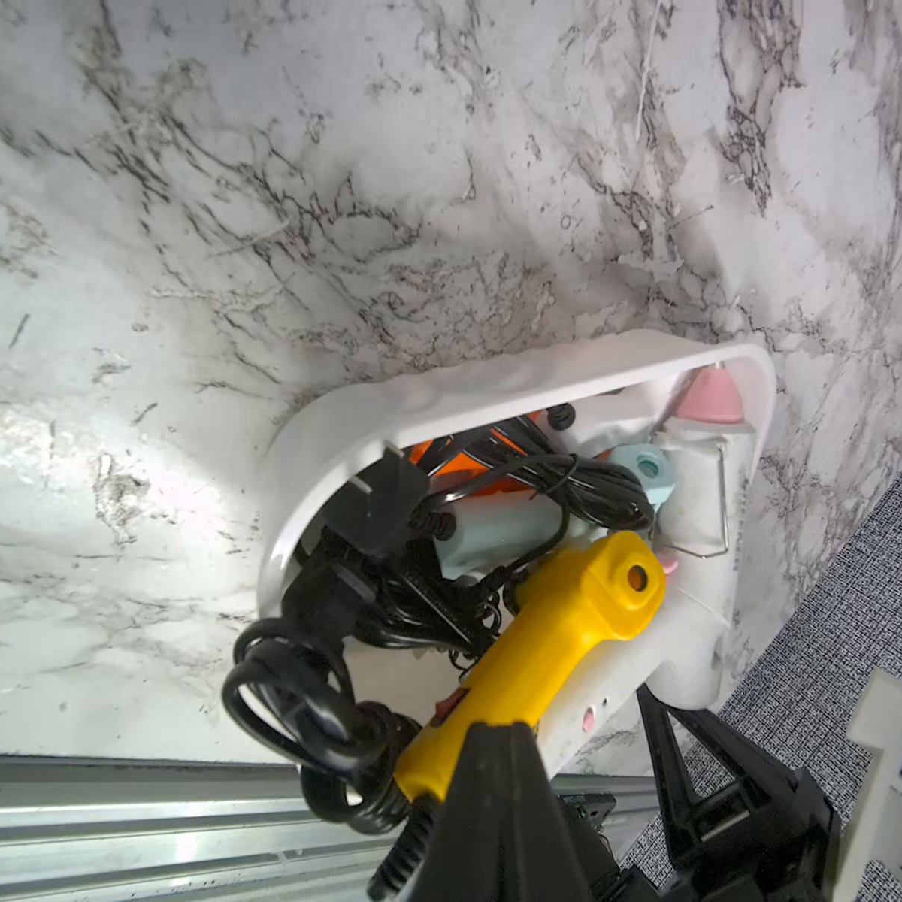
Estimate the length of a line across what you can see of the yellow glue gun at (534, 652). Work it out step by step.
True size ≈ 11.3 cm
Edges: (397, 785), (648, 544)
Size in pixels = sqrt((648 - 397)^2 + (785 - 544)^2) = 348 px
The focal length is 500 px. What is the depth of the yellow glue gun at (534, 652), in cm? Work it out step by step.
Distance = focal length * true size / size in pixels = 500 * 11.3 / 348 = 16.2 cm
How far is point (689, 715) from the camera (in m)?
0.265
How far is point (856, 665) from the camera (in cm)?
64.2
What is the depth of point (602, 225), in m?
0.221
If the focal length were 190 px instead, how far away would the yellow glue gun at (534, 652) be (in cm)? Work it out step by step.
Distance = focal length * true size / size in pixels = 190 * 11.3 / 348 = 6.2 cm
